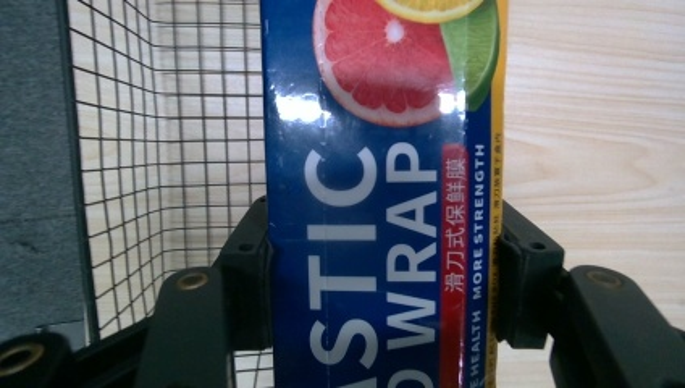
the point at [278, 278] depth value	2.8 in.
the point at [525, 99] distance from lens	8.8 in.
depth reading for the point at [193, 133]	8.0 in.
